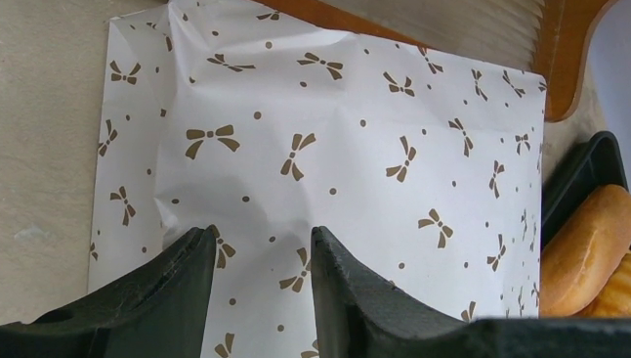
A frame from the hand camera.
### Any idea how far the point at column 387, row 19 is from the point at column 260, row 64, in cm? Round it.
16

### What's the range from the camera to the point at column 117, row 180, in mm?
181

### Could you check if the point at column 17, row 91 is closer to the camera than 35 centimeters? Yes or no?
yes

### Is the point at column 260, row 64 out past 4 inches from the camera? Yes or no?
yes

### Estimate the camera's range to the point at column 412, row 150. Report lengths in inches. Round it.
7

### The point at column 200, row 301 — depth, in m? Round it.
0.12

